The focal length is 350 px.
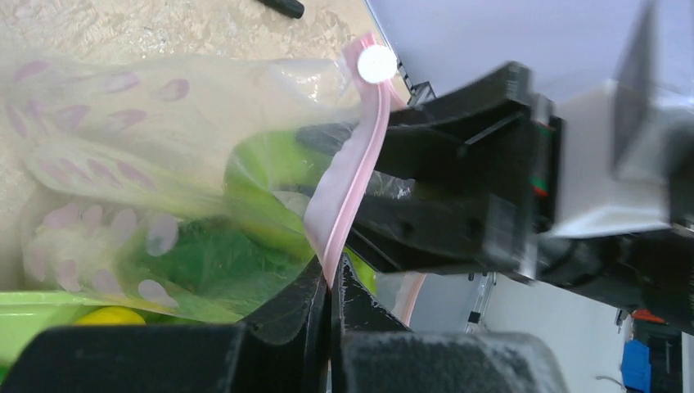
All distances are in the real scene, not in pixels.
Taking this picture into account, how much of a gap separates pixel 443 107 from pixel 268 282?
0.132m

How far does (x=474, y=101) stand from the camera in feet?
0.492

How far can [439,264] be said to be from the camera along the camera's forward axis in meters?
0.154

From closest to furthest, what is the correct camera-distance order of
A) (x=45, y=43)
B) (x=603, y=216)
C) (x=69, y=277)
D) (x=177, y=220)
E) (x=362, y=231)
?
(x=603, y=216)
(x=362, y=231)
(x=177, y=220)
(x=69, y=277)
(x=45, y=43)

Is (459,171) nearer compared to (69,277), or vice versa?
(459,171)

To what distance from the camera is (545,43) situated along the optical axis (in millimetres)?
598

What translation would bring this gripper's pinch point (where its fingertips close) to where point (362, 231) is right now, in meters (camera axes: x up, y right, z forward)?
(0.008, 0.013, 0.032)

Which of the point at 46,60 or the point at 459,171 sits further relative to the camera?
the point at 46,60

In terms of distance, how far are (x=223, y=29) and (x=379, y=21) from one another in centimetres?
37.7

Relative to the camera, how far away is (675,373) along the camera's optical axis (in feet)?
6.725

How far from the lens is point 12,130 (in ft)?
0.967

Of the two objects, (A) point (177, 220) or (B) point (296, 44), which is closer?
(A) point (177, 220)

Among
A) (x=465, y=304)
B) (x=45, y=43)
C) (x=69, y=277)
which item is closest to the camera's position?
(x=69, y=277)

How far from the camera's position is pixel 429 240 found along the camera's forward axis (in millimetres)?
140

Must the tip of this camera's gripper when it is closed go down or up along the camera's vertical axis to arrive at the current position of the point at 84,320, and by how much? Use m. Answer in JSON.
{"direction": "down", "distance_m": 0.082}

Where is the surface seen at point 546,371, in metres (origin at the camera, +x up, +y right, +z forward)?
(-0.017, 0.019, 0.034)

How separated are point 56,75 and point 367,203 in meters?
0.329

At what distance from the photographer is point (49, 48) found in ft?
1.027

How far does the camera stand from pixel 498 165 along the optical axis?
0.476 ft

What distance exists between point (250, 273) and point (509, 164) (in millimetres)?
149

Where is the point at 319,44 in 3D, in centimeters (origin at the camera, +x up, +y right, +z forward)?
(24.0, -5.0, 55.1)

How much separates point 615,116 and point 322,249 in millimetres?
111

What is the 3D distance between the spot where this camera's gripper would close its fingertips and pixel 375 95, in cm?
7.2

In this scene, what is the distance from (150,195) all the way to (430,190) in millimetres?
187

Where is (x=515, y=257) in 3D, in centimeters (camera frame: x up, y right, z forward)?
(-2.0, 5.6, 12.0)

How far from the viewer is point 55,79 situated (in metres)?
0.308

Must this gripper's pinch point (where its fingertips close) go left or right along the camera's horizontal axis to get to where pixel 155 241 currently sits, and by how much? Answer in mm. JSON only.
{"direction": "left", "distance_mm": 124}
